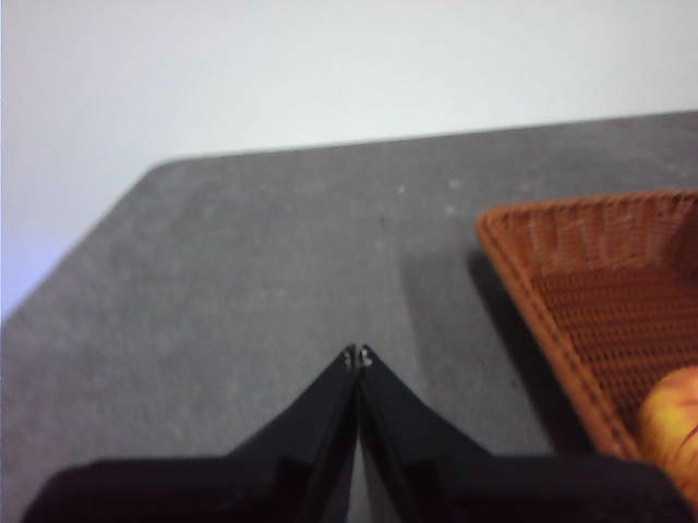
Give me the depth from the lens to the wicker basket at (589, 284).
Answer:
39.2 cm
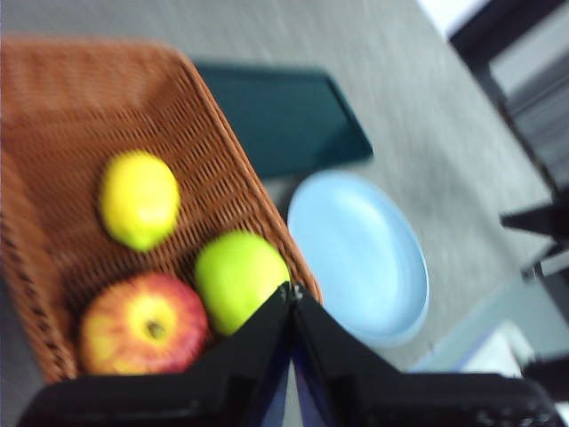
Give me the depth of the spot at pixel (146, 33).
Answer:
45.2 cm
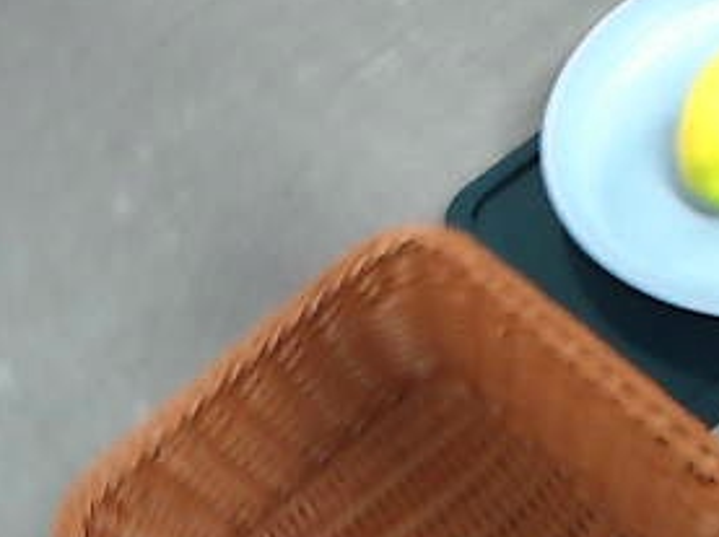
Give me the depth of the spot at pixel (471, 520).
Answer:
44.3 cm
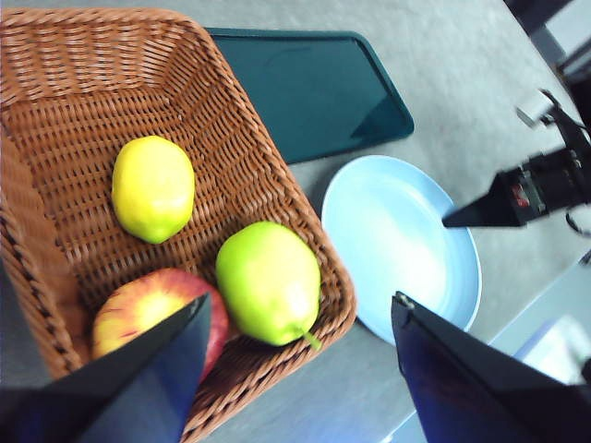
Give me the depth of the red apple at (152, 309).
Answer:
22.7 cm
